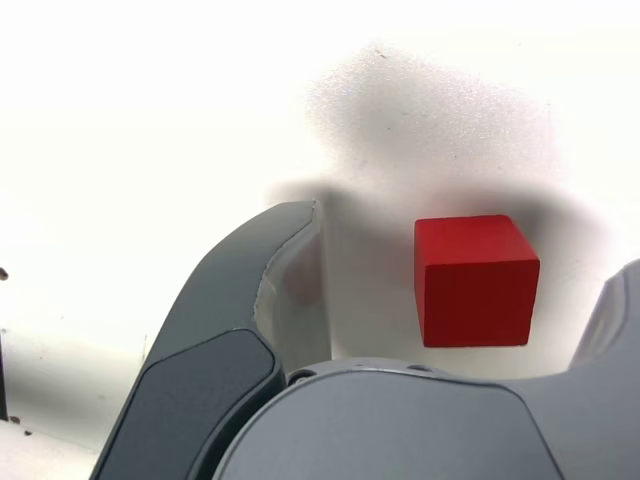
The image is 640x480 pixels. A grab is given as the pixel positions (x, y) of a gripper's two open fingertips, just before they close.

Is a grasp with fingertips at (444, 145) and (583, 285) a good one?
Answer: No

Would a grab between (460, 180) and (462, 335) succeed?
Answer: Yes

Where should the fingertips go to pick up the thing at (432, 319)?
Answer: [[365, 241], [562, 286]]

